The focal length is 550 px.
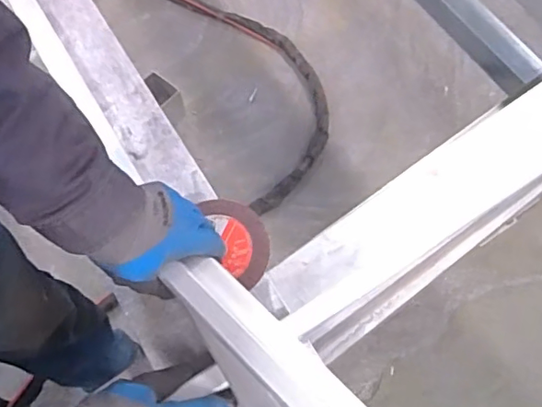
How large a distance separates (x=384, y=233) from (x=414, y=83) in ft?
3.213

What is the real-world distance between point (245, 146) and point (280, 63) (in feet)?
0.943

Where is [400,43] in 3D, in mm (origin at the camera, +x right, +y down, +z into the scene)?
(381, -469, 1607)

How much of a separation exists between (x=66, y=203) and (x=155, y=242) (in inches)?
3.37

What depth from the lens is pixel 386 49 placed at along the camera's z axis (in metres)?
1.598

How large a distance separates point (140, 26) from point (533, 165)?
1.252 m

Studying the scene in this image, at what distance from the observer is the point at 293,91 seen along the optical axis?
1533 mm

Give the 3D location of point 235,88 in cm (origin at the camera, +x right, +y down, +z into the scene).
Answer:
(-9.9, -31.8, 154.8)

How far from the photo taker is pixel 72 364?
3.141 ft

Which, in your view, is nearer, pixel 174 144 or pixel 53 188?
pixel 53 188

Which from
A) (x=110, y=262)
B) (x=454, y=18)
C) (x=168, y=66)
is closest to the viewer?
(x=110, y=262)

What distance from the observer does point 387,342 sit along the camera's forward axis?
1.254m

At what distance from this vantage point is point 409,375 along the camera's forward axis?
123.7cm

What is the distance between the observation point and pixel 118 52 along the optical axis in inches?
29.46

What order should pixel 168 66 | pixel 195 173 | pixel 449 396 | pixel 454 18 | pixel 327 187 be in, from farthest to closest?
pixel 168 66 > pixel 327 187 > pixel 449 396 > pixel 454 18 > pixel 195 173

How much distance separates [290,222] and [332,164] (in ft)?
0.670

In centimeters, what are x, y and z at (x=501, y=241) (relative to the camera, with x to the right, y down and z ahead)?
(57.1, 9.4, 133.8)

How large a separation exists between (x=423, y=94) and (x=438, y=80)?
0.067 m

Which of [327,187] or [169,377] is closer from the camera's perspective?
[169,377]

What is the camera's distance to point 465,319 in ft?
4.194

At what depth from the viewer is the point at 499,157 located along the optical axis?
2.342ft

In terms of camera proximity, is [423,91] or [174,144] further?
[423,91]

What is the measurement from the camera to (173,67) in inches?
61.95
